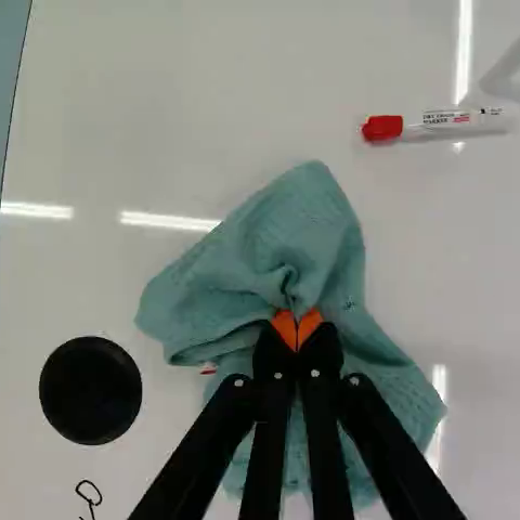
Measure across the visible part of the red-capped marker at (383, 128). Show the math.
Real size ≈ 3.1 cm
Opposite edges: (362, 128), (402, 128)
Size in pixels = 402 - 362 = 40 px
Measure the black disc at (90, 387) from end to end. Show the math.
Real size ≈ 9.0 cm
Opposite edges: (90, 337), (90, 444)
Size in pixels = 444 - 337 = 107 px
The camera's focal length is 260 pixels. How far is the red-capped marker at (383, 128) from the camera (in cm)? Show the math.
Distance from the camera = focal length × real size / size in pixels = 260 × 3.1 / 40 = 20.1 cm
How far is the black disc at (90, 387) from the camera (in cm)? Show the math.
Distance from the camera = focal length × real size / size in pixels = 260 × 9.0 / 107 = 21.9 cm
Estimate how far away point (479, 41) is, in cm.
21.8
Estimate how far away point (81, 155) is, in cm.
22.0
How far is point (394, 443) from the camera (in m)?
0.095
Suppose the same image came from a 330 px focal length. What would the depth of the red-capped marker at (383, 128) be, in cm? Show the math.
Distance from the camera = focal length × real size / size in pixels = 330 × 3.1 / 40 = 25.6 cm
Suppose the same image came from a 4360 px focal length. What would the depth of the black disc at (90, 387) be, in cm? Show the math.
Distance from the camera = focal length × real size / size in pixels = 4360 × 9.0 / 107 = 366.7 cm
